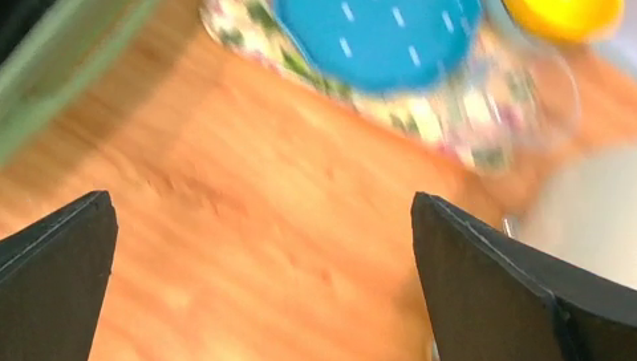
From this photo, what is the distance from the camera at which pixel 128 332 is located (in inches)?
16.09

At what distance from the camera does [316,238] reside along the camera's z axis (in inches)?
18.32

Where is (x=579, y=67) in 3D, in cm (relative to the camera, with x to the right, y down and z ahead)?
(26.0, -11.5, 58.5)

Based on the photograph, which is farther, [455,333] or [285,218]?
[285,218]

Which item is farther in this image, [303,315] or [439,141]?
[439,141]

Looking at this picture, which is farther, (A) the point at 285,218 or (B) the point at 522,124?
(B) the point at 522,124

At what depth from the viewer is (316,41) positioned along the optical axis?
1.549ft

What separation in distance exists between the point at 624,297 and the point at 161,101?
1.319 feet

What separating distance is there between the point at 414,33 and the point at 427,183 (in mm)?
133

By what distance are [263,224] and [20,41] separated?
0.223 meters

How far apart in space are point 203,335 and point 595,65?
1.519 feet

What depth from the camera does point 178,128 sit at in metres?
0.442

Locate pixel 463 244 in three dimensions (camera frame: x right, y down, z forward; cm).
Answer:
(2.8, 1.2, 11.4)

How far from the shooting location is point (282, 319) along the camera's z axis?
17.59 inches

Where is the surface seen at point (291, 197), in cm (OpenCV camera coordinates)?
(-2.3, 1.3, 46.4)

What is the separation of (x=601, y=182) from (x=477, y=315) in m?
0.310

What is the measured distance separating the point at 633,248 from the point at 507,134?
8.00 inches

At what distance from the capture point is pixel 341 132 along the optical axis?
48.7 cm

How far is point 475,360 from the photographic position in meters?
0.111

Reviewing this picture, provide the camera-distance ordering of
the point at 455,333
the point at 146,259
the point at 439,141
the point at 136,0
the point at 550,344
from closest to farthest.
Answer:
the point at 550,344 < the point at 455,333 < the point at 136,0 < the point at 146,259 < the point at 439,141

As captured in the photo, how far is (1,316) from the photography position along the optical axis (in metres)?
0.083

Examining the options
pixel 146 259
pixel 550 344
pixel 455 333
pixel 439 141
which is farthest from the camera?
pixel 439 141

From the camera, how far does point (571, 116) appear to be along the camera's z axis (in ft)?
1.845
